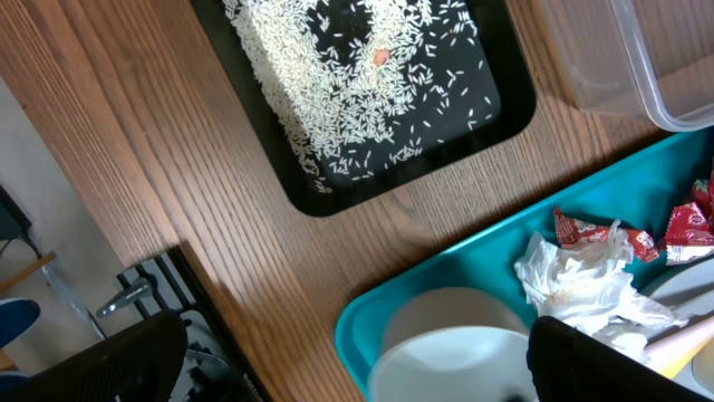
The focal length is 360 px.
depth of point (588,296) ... 258 mm.
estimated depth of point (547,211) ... 294 mm.
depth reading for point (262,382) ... 353 mm.
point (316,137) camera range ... 293 mm.
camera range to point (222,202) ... 314 mm.
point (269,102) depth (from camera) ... 288 mm.
